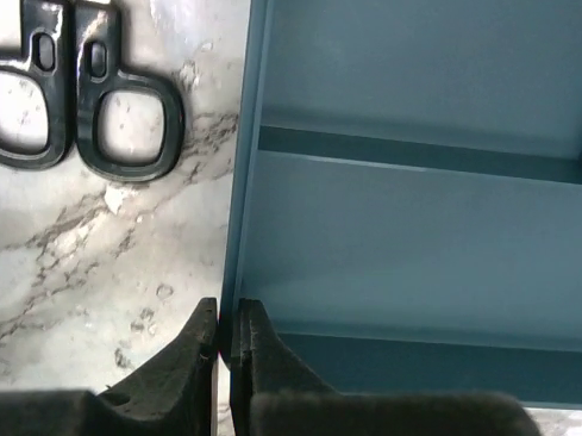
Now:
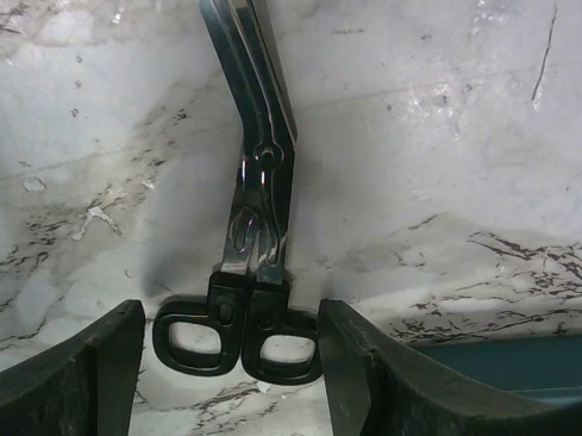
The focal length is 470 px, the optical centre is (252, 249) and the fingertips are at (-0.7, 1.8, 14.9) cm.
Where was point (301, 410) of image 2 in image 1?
[165, 242]
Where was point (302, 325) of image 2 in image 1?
[146, 74]
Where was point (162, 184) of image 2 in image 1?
out of view
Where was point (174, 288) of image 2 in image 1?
out of view
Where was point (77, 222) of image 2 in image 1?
out of view
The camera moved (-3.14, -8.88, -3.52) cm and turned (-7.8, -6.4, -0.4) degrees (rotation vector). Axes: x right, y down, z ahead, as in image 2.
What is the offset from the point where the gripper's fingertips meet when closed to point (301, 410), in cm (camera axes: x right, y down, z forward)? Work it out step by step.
Match in image 1: (165, 242)
Lens distortion: small
Corrected for the turn = (165, 242) rotated by (7.8, 6.4, 0.4) degrees = (218, 178)
Disparity in y = 178 - 410 = -232 px
Pixels from centre = 178 - 249 = -71 px
Depth = (focal length * move down - pixels from centre * move ahead) / disparity = (470 * (-8.88) - (-71) * (-3.52)) / (-232) = (-4173.6 - 249.92) / (-232) = -4423.52 / (-232) = 19.1 cm
Right of the camera = (x - centre x) * depth / focal length = (301 - 252) * 19.1 / 470 = 2.0 cm
Down from the camera = (y - centre y) * depth / focal length = (410 - 249) * 19.1 / 470 = 6.5 cm
From the fingertips = (right, down, depth) - fingertips = (2.0, 6.5, 19.1) - (-0.7, 1.8, 14.9) = (2.7, 4.7, 4.2) cm
Would closing now pinch that exact spot? no
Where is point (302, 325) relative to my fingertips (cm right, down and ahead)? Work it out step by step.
Match in image 1: (146, 74)
Lens distortion: small
Corrected for the turn = (146, 74) rotated by (7.8, 6.4, 0.4) degrees = (197, 0)
Disparity in y = 0 - 325 = -325 px
Pixels from centre = 0 - 249 = -249 px
Depth = (focal length * move down - pixels from centre * move ahead) / disparity = (470 * (-8.88) - (-249) * (-3.52)) / (-325) = (-4173.6 - 876.48) / (-325) = -5050.08 / (-325) = 15.5 cm
Right of the camera = (x - centre x) * depth / focal length = (302 - 252) * 15.5 / 470 = 1.6 cm
Down from the camera = (y - centre y) * depth / focal length = (325 - 249) * 15.5 / 470 = 2.5 cm
From the fingertips = (right, down, depth) - fingertips = (1.6, 2.5, 15.5) - (-0.7, 1.8, 14.9) = (2.3, 0.7, 0.6) cm
Would closing now pinch that exact spot? maybe
